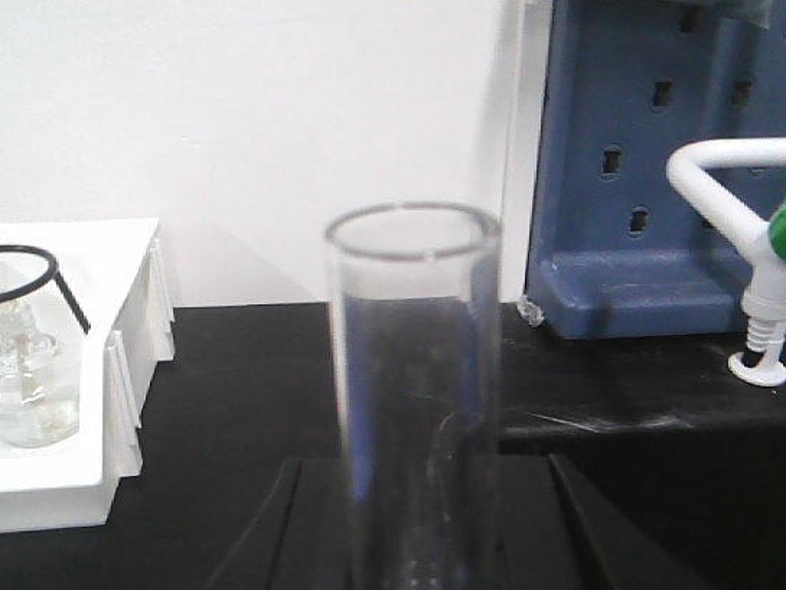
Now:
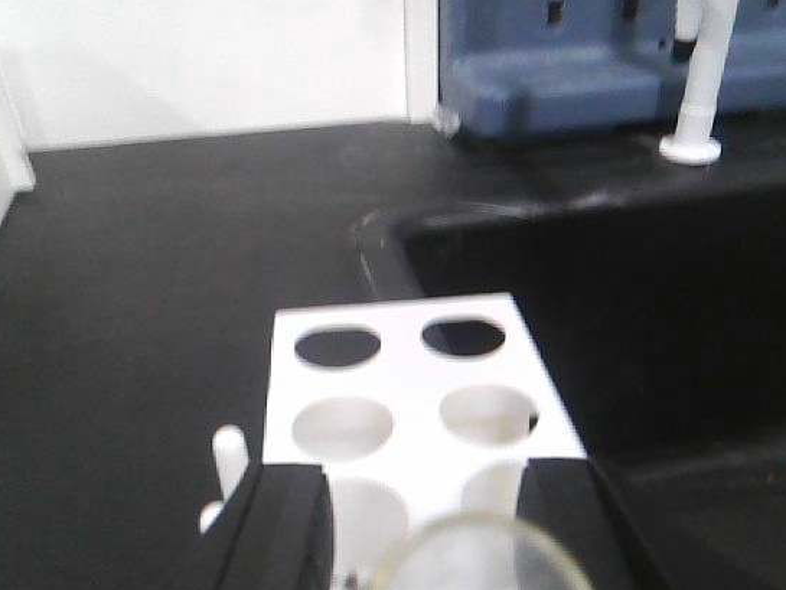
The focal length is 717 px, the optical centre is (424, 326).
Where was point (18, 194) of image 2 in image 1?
[159, 362]
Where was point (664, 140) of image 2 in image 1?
[733, 358]
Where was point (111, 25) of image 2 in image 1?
[250, 215]
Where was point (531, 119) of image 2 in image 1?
[609, 325]
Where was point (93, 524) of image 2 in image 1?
out of view
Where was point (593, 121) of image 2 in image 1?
[668, 332]
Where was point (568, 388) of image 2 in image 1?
hidden
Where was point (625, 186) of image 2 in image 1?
[693, 407]
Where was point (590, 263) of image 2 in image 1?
[656, 475]
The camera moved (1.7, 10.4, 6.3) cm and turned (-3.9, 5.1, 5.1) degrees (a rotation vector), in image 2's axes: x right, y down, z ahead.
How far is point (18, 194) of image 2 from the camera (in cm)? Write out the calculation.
In image 1: (159, 362)
Lens distortion: small
Without the rotation = (159, 362) rotated by (3.9, -5.1, -5.1) degrees = (87, 341)
Shift in y = 341 − 194 = 147 px
Pixels from centre = 341 − 326 = 15 px
Depth = (focal length × move down − pixels from centre × move ahead) / shift = (717 × 10.4 − 15 × 6.3) / 147 = (7456.8 − 94.5) / 147 = 7362.3 / 147 = 50.1 cm
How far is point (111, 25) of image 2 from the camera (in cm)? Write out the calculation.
In image 1: (250, 215)
Lens distortion: small
Without the rotation = (250, 215) rotated by (3.9, -5.1, -5.1) degrees = (166, 180)
Shift in y = 180 − 25 = 155 px
Pixels from centre = 180 − 326 = -146 px
Depth = (focal length × move down − pixels from centre × move ahead) / shift = (717 × 10.4 − (-146) × 6.3) / 155 = (7456.8 − (-919.8)) / 155 = 8376.6 / 155 = 54.0 cm
